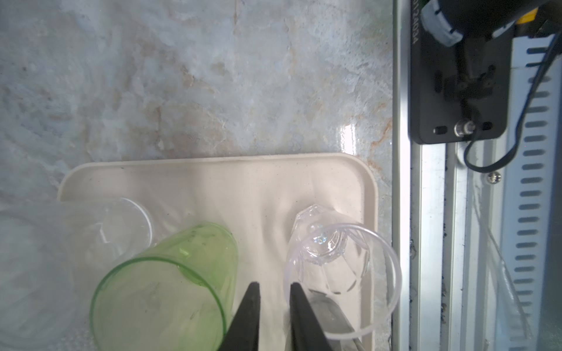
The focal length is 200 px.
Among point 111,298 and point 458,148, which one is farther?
point 458,148

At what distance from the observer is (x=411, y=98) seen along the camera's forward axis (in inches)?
6.43

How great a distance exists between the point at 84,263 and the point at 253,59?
0.231 metres

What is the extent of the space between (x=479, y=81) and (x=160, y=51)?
0.252 meters

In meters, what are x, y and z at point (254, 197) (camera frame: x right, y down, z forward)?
(-0.020, 0.015, 0.176)

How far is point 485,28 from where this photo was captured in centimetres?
13.5

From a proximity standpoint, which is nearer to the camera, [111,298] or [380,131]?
[111,298]

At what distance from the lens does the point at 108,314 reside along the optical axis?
10.8cm

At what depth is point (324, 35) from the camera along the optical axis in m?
0.161

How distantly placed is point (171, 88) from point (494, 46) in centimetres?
25.8

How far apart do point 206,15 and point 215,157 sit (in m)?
0.109

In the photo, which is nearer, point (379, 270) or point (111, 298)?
point (111, 298)

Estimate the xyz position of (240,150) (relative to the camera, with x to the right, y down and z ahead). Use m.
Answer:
(-0.032, -0.024, 0.174)

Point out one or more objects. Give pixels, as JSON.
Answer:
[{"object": "green tumbler", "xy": [164, 289]}]

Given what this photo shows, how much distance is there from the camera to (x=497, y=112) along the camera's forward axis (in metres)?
0.157

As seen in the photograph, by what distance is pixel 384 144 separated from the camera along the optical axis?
171 mm

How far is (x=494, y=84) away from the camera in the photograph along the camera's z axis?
15.0 centimetres

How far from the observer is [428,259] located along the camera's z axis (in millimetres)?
184
